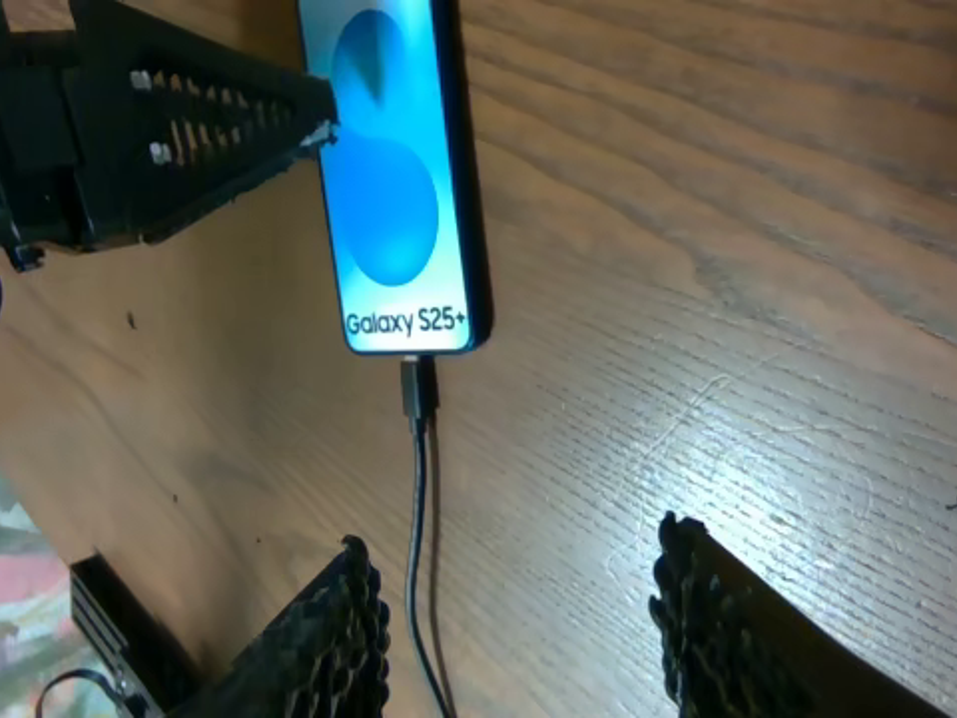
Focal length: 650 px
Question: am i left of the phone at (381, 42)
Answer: no

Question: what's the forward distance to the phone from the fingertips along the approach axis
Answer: 7.4 inches

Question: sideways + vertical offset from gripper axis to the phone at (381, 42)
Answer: left 1.7 inches, up 3.1 inches

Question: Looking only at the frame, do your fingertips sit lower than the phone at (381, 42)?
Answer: yes

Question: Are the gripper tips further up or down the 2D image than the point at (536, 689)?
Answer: up

